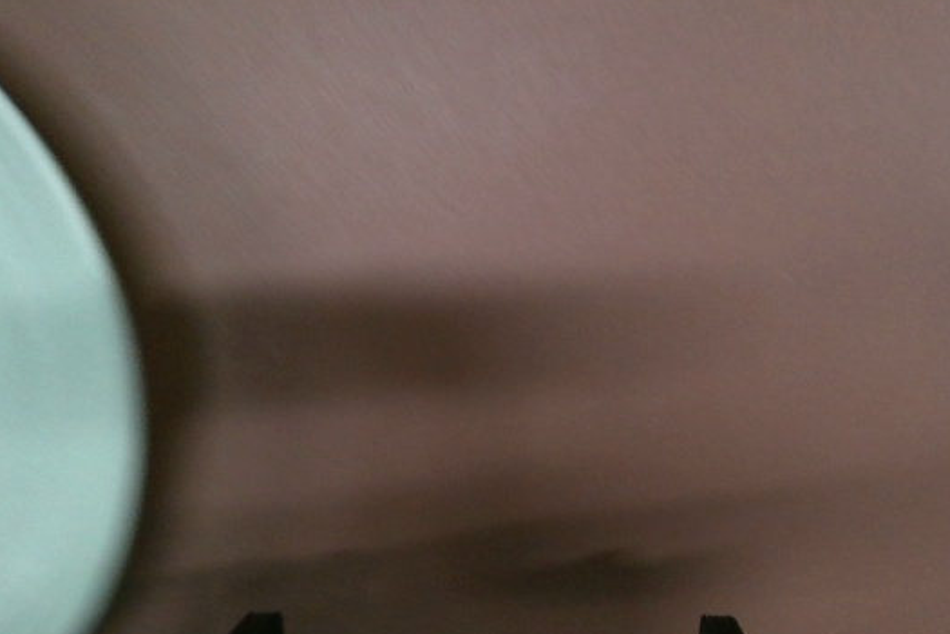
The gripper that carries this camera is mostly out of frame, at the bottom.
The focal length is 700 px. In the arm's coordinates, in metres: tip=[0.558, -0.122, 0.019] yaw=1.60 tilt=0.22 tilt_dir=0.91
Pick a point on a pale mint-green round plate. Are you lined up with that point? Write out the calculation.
Pale mint-green round plate: at (47, 384)
Spot straight below the gripper: (483, 573)
Gap right in the picture ≈ -0.095 m
Gap up in the picture ≈ 0.061 m
Picture right, in the arm's axes = (cos(yaw), sin(yaw)) = (cos(1.60), sin(1.60)) = (-0.029, 1.000)
Picture up, in the arm's axes = (-sin(yaw), cos(yaw)) = (-1.000, -0.029)
Move = gap right × picture right + gap up × picture up = -0.095 × (-0.029, 1.000) + 0.061 × (-1.000, -0.029) = (-0.058, -0.097) m
New position = tip + move = (0.558, -0.122) + (-0.058, -0.097) = (0.500, -0.219) m
Distance to move = √((-0.058)² + (-0.097)²) = 0.113 m
Lined up (within 0.02 m)? 0.113 ≥ 0.02, so no
